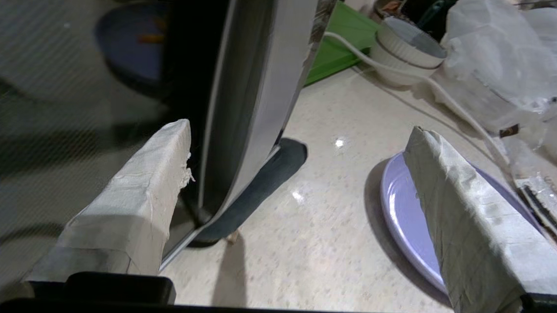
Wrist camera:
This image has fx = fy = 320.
[INFO] closer: the spot at pixel (239, 125) or the spot at pixel (554, 165): spot at pixel (239, 125)
[INFO] depth at the spot at pixel (501, 210) (m): 0.086
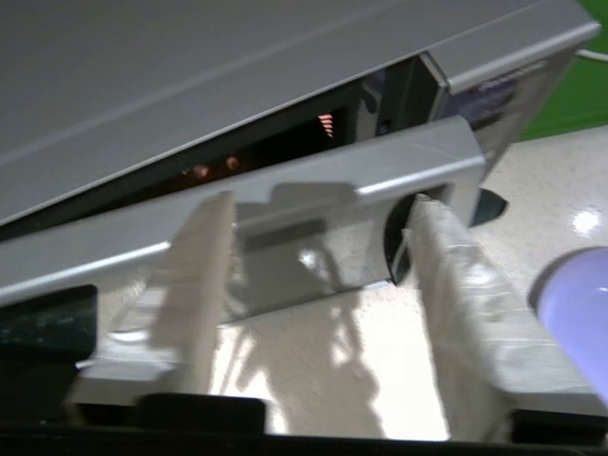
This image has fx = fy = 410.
[INFO] closer: the spot at pixel (312, 368) or the spot at pixel (322, 164): spot at pixel (322, 164)
[INFO] depth at the spot at pixel (134, 66) (m): 0.245
